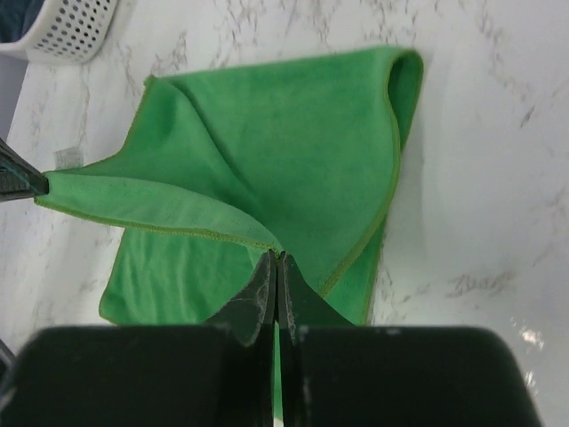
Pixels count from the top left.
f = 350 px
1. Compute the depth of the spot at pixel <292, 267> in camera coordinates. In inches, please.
About 5.0 inches
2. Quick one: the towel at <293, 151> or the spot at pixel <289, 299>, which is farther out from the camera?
The towel at <293, 151>
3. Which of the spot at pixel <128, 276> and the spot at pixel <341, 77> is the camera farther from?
The spot at pixel <128, 276>
